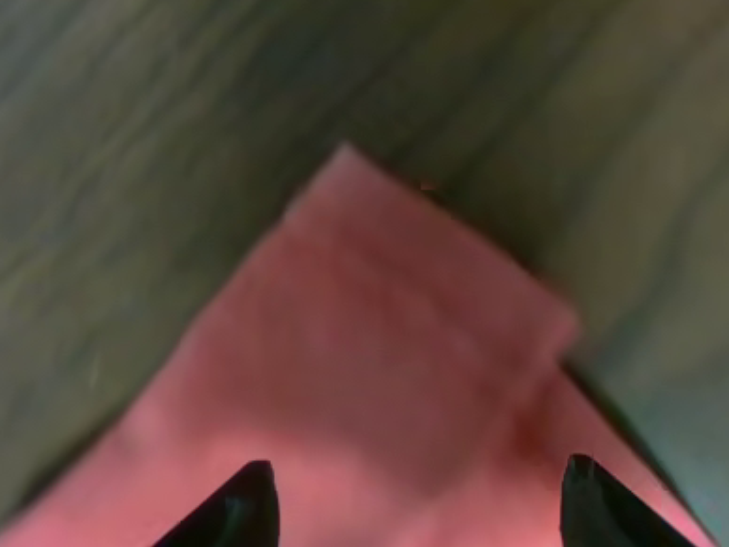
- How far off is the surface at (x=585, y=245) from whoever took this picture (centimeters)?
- 11.2 centimeters
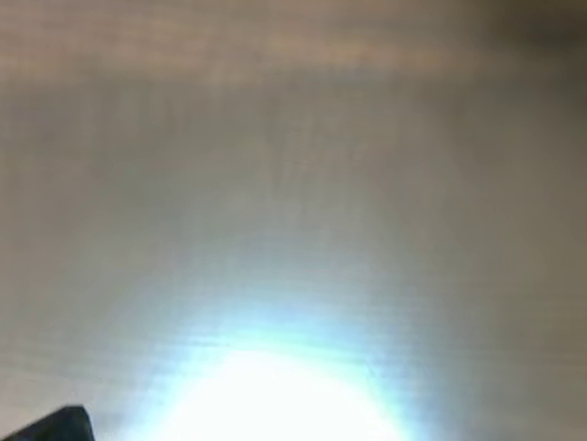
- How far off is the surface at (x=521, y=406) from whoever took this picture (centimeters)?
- 25.9 centimeters
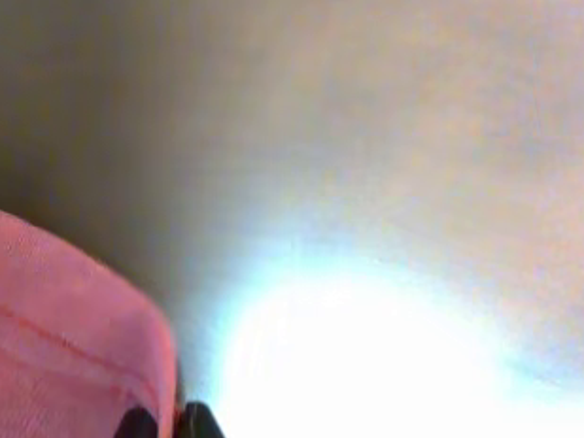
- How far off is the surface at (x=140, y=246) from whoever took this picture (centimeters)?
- 9.3 centimeters
